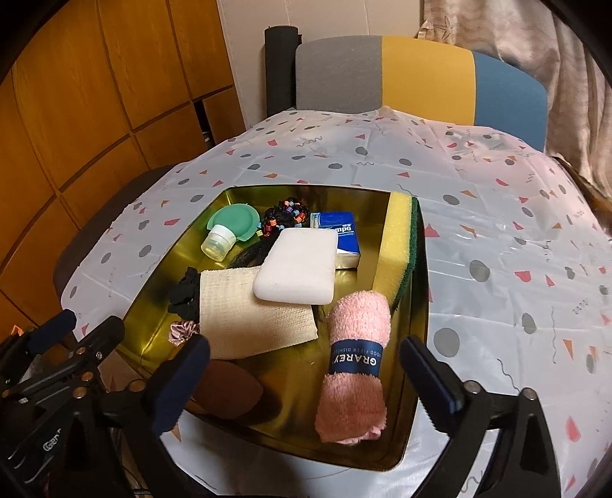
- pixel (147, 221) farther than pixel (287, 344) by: 24 centimetres
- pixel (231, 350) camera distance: 17 centimetres
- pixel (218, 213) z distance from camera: 31 centimetres
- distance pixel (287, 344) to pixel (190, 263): 18 centimetres
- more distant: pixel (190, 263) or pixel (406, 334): pixel (190, 263)
